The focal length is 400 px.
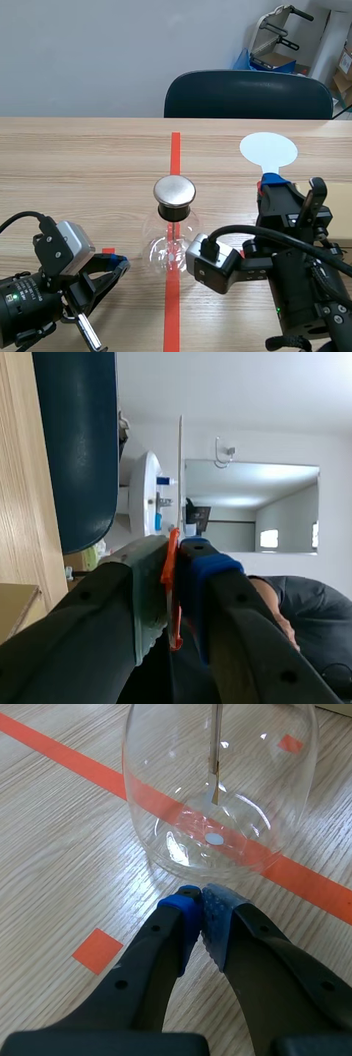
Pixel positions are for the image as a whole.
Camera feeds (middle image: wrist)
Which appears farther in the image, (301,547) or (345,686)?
(301,547)

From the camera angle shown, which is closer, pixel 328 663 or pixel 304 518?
pixel 328 663

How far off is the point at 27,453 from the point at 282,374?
176.1 centimetres

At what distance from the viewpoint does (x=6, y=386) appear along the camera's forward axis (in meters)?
0.396

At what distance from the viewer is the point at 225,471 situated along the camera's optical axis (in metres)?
2.792

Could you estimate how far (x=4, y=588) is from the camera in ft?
0.662

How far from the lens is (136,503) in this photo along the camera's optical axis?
2.416 m

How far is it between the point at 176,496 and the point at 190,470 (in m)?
0.254

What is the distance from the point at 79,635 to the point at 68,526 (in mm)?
530

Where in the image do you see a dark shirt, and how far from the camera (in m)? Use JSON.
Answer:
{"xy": [330, 625], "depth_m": 1.089}

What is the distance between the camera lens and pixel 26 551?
45.7 cm

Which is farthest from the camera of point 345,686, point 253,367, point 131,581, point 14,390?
point 253,367

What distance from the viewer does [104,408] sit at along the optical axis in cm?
56.2

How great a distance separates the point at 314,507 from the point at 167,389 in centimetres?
127.1

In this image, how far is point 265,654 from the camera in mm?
69

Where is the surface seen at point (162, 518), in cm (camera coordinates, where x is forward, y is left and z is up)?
(272.0, 8.7, 6.4)

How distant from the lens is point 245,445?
2.704m

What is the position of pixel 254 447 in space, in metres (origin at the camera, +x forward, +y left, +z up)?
(2.701, -0.540, 0.552)
